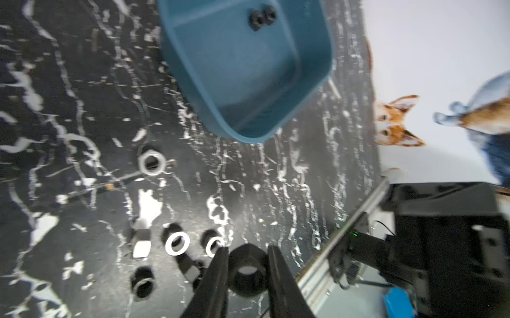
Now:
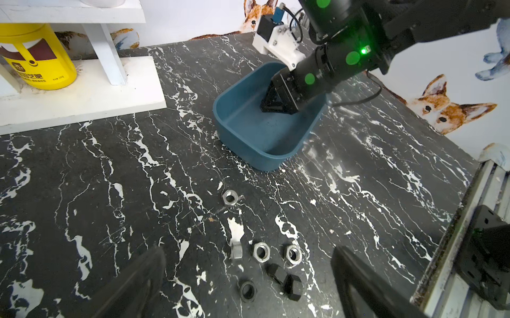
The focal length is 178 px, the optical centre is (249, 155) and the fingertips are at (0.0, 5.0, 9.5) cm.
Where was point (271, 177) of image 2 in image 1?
[221, 144]
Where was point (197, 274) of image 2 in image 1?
[66, 266]
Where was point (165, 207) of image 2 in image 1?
[5, 149]
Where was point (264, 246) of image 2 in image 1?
[184, 237]
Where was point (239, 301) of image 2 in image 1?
[130, 298]
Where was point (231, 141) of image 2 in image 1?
[175, 67]
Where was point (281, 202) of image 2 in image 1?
[222, 179]
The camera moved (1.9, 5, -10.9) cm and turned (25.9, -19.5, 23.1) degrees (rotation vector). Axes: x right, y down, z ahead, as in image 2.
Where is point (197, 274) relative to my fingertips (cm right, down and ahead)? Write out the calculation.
Match in image 1: (66, 266)
Lens distortion: small
With the camera's turn undone = (66, 266) rotated by (-25.9, 19.5, -23.1) degrees = (179, 458)
Shift in y = 458 − 274 = 184 px
Pixels from centre = 458 − 155 = 303 px
Depth = (focal length × move down − pixels from centre × move ahead) / shift = (178 × 5 − 303 × (-10.9)) / 184 = (890 − (-3302.7)) / 184 = 4192.7 / 184 = 22.8 cm
Right of the camera ≈ -6.7 cm
Down from the camera ≈ 14.4 cm
Offset = (right, down, depth) − fingertips = (-6.7, 14.4, 22.8) − (0.0, 5.0, 9.5) = (-6.7, 9.4, 13.3) cm
Between the fingers? no
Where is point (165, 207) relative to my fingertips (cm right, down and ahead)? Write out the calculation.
Match in image 1: (5, 149)
Lens distortion: small
With the camera's turn undone = (5, 149) rotated by (-25.9, 19.5, -23.1) degrees = (128, 297)
Shift in y = 297 − 207 = 90 px
Pixels from centre = 297 − 155 = 142 px
Depth = (focal length × move down − pixels from centre × move ahead) / shift = (178 × 5 − 142 × (-10.9)) / 90 = (890 − (-1547.8)) / 90 = 2437.8 / 90 = 27.1 cm
Right of the camera ≈ -12.8 cm
Down from the camera ≈ 7.5 cm
Offset = (right, down, depth) − fingertips = (-12.8, 7.5, 27.1) − (0.0, 5.0, 9.5) = (-12.8, 2.5, 17.6) cm
Between the fingers? no
